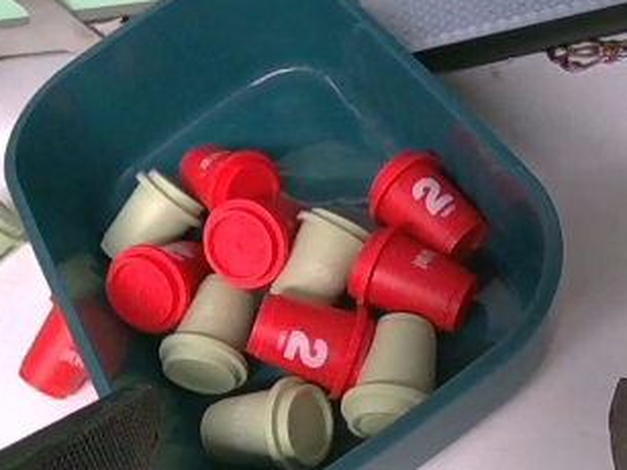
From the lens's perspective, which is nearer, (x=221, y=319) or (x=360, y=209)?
(x=221, y=319)

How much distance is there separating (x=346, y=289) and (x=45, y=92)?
0.167 meters

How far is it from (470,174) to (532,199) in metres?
0.052

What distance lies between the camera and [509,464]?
28.0 cm

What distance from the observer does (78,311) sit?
1.013 feet

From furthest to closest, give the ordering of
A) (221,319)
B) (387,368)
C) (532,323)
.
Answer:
(221,319)
(387,368)
(532,323)

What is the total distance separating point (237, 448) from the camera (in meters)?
0.292

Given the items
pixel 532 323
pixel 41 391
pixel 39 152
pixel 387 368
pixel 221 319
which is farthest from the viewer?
pixel 39 152

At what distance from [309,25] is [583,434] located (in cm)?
22.6

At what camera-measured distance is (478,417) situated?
0.913 ft

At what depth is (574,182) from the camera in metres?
0.334

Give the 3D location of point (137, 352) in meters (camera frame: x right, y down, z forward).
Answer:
(-0.070, 0.048, 0.326)

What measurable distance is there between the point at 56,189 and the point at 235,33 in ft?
0.372

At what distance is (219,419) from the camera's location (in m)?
0.299

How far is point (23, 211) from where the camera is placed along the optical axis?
34.3 cm

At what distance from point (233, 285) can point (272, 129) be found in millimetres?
106

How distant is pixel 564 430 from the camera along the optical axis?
279mm

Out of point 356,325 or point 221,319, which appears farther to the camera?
point 221,319

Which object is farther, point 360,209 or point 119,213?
point 119,213

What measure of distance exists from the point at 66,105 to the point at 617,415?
0.311 m

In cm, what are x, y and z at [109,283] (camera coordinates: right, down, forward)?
(-8.3, 2.0, 33.7)

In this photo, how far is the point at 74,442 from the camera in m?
0.115

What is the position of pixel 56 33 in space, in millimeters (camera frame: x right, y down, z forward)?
(-134, -105, 445)
